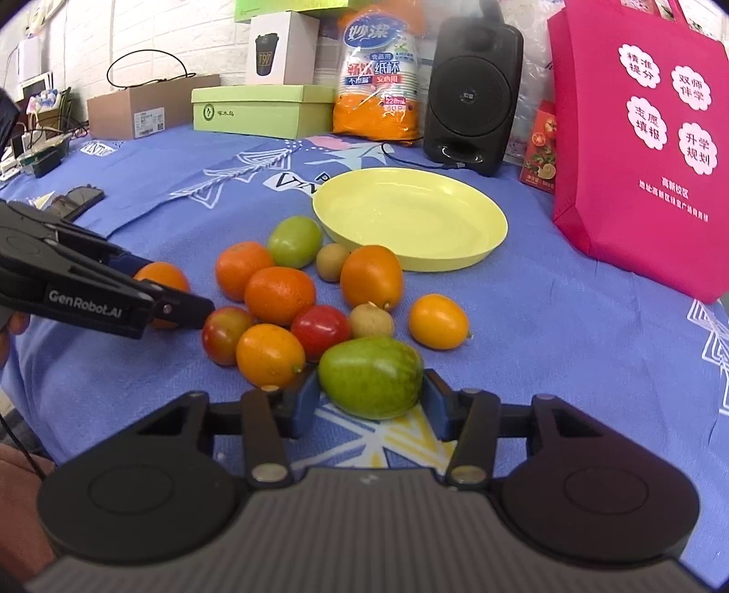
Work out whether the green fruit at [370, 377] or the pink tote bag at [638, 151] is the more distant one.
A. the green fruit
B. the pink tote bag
B
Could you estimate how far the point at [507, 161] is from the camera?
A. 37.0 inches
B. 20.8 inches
B
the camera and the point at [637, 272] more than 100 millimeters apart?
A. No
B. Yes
B
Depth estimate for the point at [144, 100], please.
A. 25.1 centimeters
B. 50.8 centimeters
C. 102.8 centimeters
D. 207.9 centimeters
B
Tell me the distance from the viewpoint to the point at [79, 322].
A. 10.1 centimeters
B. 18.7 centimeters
A
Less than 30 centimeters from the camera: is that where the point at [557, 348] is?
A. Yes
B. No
A
